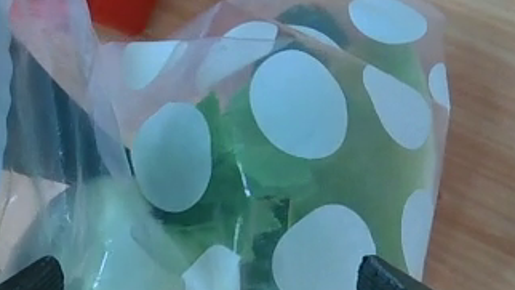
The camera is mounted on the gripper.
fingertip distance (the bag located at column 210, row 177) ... 2.5 centimeters
